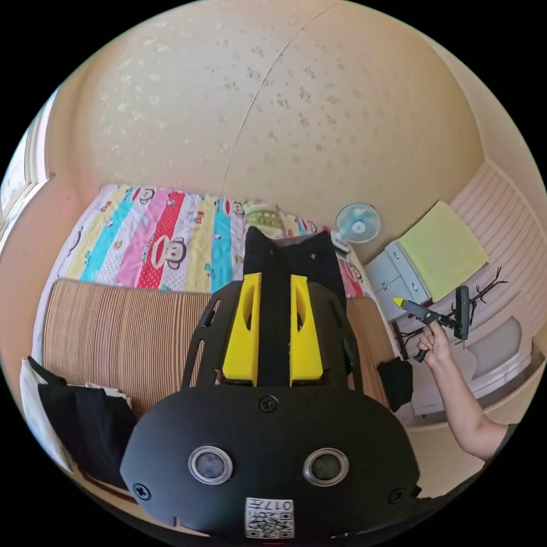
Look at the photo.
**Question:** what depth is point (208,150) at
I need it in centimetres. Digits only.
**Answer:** 108.6

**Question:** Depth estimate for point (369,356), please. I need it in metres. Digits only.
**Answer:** 1.117

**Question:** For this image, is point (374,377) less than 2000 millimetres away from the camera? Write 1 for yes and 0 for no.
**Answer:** 1

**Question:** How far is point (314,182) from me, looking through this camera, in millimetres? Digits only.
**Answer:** 1507

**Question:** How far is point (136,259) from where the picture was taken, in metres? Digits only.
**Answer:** 0.818

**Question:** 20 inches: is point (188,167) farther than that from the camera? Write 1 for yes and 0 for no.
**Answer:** 1

